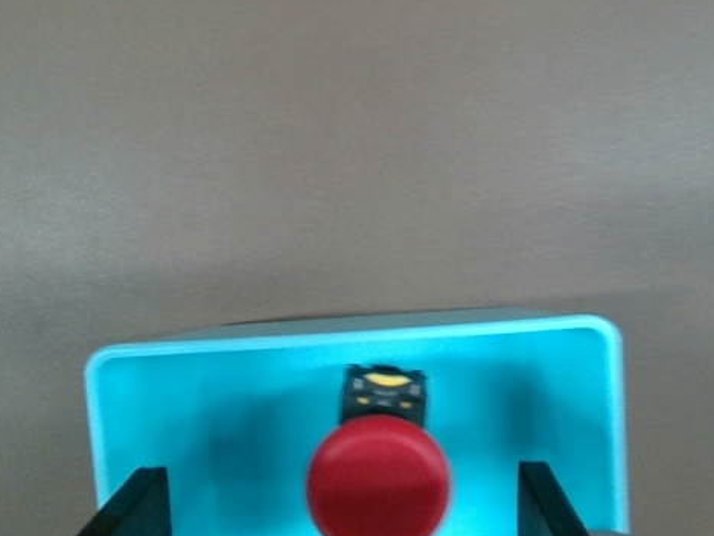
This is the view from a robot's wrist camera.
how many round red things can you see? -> there is one round red thing.
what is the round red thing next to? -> it's next to a small black object with yellow markings.
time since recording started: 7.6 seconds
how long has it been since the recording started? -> it's been 7.6 seconds since the recording started.
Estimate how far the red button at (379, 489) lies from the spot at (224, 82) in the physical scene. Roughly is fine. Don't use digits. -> Fifteen centimetres
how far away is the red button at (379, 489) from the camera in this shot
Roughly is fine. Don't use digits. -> Fifteen centimetres
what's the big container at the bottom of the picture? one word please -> bin
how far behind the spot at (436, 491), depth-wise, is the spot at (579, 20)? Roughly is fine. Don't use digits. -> Seven centimetres
